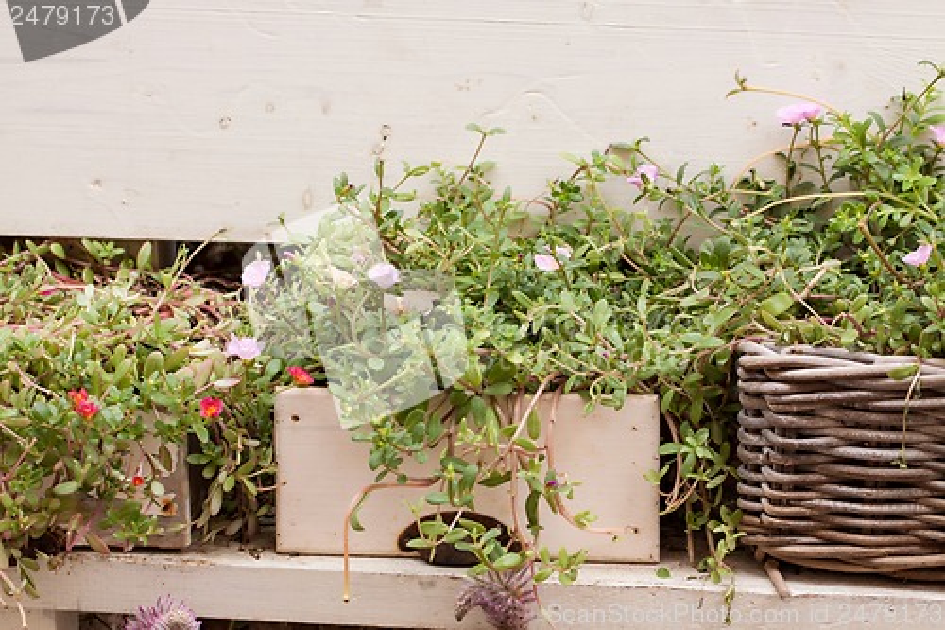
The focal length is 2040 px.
Prompt: Estimate depth: the wooden crate planter at x=390, y=513. Report lengths in m.
Response: The depth is 1.59 m.

Prompt: Give me the range from the camera to pixel x=378, y=154. Report lengths in m.
Response: The depth is 1.79 m.

Prompt: depth from camera for pixel x=637, y=233
Report lengths in m.
Response: 1.72 m from the camera.

